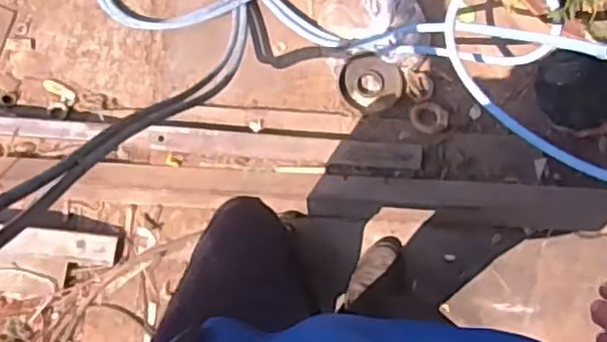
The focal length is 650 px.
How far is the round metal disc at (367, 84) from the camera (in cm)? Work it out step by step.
Opposite edges: (337, 83), (405, 83)
Actual size ≈ 14.1 cm
Apparent size = 405 − 337 = 68 px
Depth = focal length × actual size ÷ apparent size = 650 × 14.1 ÷ 68 = 134.8 cm
